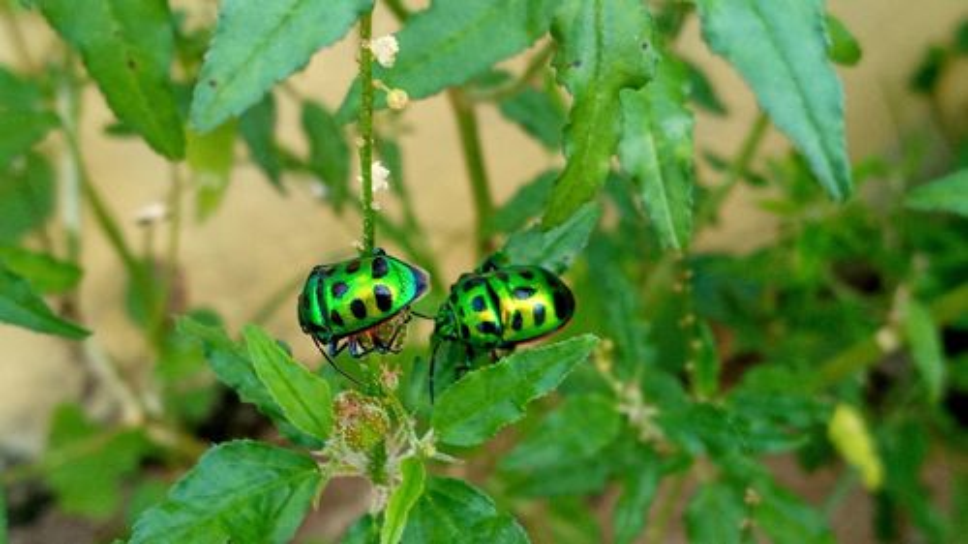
### Compute the depth of the insect on plant at (500,310) in camera coordinates.
21.8 cm

### Is it more than 15 cm from the camera to the surface at (473,295)? (yes/no)
yes

### So is the surface at (359,324) further from the camera than 9 cm, would you say? (yes/no)
yes

### Distance of the surface at (359,459) from camera < 9 cm? (yes/no)
no

### Depth to the surface at (430,28), please.
21.2 cm

### How far off is the insect on plant at (500,310) from the surface at (359,324)?
1.9 cm

